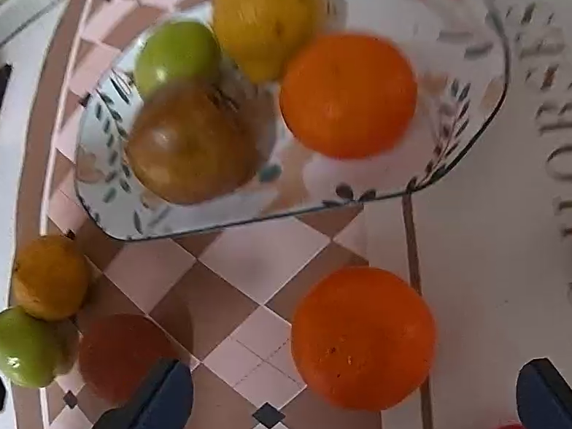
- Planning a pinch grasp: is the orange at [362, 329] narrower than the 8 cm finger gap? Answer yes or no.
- yes
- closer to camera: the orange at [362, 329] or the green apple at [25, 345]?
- the orange
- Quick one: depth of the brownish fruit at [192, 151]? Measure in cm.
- 19.5 cm
